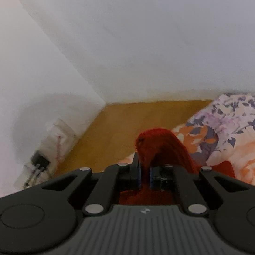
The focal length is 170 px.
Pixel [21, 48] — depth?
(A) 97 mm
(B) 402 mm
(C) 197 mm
(B)

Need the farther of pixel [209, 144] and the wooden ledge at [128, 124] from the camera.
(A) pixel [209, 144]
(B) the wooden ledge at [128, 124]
(B)

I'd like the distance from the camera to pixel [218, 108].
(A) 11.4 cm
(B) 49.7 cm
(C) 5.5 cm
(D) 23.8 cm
(D)

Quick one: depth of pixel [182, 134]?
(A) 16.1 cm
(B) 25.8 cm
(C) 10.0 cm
(B)

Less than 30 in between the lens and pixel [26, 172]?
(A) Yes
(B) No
(A)

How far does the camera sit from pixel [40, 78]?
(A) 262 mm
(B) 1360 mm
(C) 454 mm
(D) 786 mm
(C)

